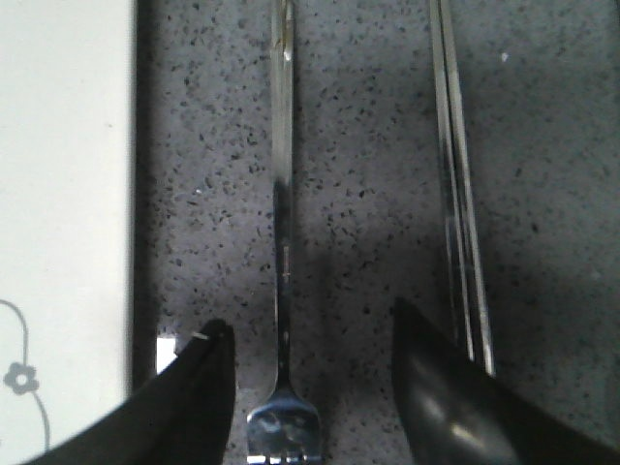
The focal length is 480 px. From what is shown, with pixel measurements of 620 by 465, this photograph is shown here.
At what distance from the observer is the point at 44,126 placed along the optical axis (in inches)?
6.77

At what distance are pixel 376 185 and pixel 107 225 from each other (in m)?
0.097

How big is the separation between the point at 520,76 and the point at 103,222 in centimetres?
16.0

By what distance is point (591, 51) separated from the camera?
0.580 feet

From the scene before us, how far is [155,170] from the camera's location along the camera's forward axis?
6.81 inches

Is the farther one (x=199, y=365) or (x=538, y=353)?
(x=538, y=353)

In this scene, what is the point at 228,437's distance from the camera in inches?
3.74

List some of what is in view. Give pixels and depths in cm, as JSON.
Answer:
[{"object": "steel fork", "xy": [282, 243], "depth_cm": 17.0}]

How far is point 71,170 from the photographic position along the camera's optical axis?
0.171 m

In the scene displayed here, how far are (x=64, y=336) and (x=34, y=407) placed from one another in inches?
1.02

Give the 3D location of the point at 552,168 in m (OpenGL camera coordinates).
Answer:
(0.089, 0.019, -0.174)

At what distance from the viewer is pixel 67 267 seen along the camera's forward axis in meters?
0.169

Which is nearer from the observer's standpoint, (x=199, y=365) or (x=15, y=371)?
(x=199, y=365)

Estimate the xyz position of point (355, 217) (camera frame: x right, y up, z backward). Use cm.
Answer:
(1.7, 0.1, -17.3)

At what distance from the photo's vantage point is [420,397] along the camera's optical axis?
0.085 meters

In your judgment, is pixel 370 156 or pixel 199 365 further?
pixel 370 156

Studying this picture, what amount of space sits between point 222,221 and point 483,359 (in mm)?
104

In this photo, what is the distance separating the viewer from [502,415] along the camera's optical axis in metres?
0.072
